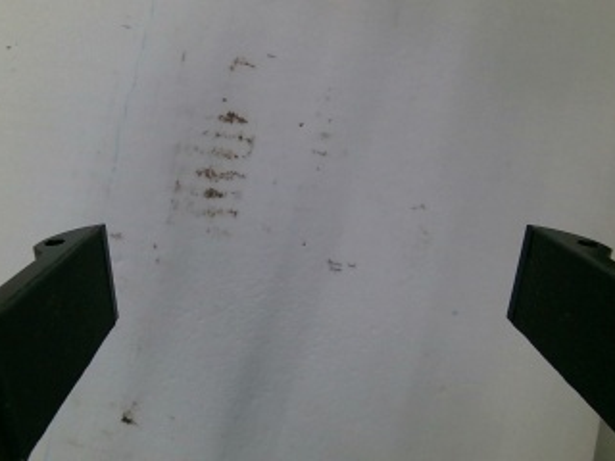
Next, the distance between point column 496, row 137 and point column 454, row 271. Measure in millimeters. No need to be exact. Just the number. 82
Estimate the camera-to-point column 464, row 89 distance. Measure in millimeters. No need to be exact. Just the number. 251
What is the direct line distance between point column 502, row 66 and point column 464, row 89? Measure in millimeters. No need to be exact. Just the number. 27
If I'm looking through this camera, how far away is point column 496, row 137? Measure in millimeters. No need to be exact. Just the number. 251
